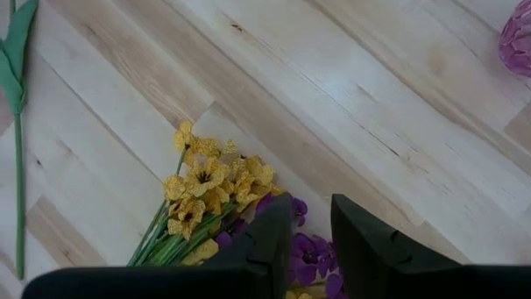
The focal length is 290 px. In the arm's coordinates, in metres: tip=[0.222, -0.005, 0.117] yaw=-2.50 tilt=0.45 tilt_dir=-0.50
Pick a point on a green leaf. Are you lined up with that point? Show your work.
Green leaf: at (22, 17)
Spot straight below the gripper: (328, 189)
Gap right in the image ≈ -0.294 m
Gap up in the image ≈ 0.163 m
Image right, in the arm's axes = (cos(yaw), sin(yaw)) = (cos(-2.50), sin(-2.50)) = (-0.801, -0.598)
Image up, in the arm's axes = (-sin(yaw), cos(yaw)) = (0.598, -0.801)
Move = gap right * image right + gap up * image up = -0.294 * (-0.801, -0.598) + 0.163 * (0.598, -0.801) = (0.333, 0.045) m
Goal = tip + move = (0.222, -0.005) + (0.333, 0.045) = (0.555, 0.040) m
Length of the move = sqrt(0.333^2 + 0.045^2) = 0.336 m
Lined up (within 0.02 m)? 0.336 >= 0.02, so no
